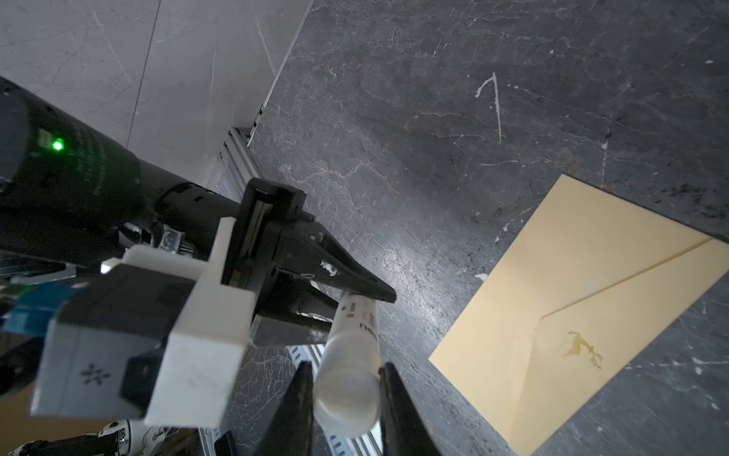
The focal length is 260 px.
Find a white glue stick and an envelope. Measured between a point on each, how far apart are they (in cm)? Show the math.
White glue stick: at (347, 377), depth ≈ 8.5 cm
Envelope: at (601, 271), depth ≈ 20.7 cm
Difference in the image plane ≈ 20.6 cm
Depth difference = 20.7 - 8.5 = 12.2 cm
Distance = √(difference in the image plane² + depth difference²) = √(20.6² + 12.2²) = 23.9 cm
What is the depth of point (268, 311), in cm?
15.0
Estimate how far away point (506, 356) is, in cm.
24.6
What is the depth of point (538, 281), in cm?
23.2
